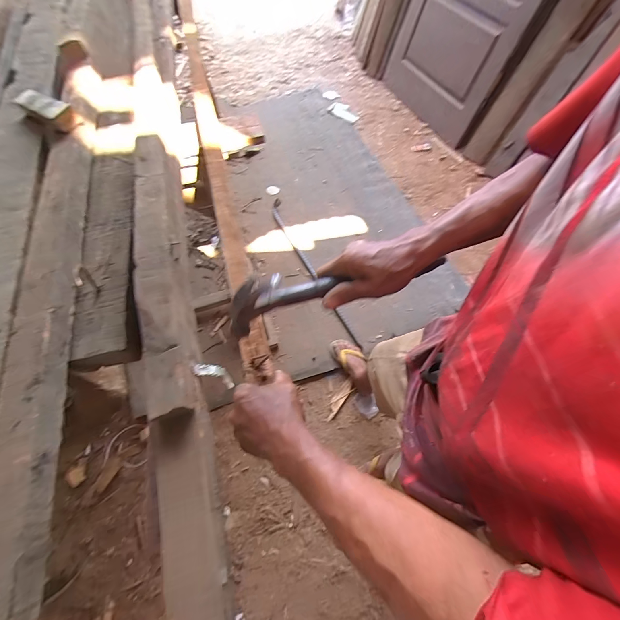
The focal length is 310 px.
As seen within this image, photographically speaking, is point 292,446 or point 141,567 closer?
point 292,446

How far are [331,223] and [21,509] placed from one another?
154.1 centimetres

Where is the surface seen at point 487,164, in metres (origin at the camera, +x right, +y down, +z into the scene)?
(0.989, -0.814, 1.740)

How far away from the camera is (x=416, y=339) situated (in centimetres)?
62.9

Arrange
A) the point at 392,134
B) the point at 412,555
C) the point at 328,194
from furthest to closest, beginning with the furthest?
the point at 392,134, the point at 328,194, the point at 412,555

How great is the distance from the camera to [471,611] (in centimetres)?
19.9

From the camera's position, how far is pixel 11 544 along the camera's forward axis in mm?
328

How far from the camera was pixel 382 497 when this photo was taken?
27.8cm

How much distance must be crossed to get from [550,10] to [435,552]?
211.6cm

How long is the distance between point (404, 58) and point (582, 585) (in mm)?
2613

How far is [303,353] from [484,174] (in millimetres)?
1457

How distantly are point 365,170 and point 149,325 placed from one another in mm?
1730

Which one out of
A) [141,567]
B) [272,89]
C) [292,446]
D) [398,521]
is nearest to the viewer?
[398,521]

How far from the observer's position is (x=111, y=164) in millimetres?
631

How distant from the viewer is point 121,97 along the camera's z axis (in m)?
0.721

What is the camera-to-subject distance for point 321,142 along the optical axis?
1927 millimetres

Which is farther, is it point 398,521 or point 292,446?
point 292,446

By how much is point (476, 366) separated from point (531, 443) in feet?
0.283

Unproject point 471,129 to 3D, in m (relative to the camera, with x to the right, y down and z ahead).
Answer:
(0.931, -1.040, 1.797)

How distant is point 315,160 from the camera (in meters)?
1.845

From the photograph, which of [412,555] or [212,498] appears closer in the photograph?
[412,555]

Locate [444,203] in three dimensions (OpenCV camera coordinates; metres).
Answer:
(0.738, -0.586, 1.716)

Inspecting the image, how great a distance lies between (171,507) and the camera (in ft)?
1.189
